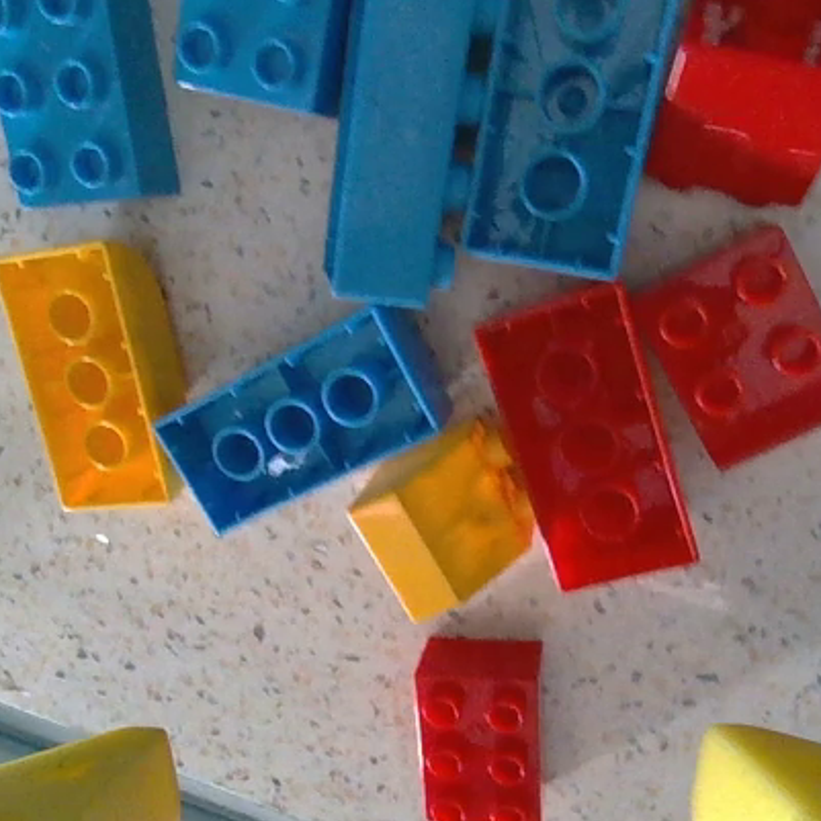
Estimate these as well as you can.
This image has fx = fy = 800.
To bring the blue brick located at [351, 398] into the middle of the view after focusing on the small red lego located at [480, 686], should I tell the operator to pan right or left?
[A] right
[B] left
B
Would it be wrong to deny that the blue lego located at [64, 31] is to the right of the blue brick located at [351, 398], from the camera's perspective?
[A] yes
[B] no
B
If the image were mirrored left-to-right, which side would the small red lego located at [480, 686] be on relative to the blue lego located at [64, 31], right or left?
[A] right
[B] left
B
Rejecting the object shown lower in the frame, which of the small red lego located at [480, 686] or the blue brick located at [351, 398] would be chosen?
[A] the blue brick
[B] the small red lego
A
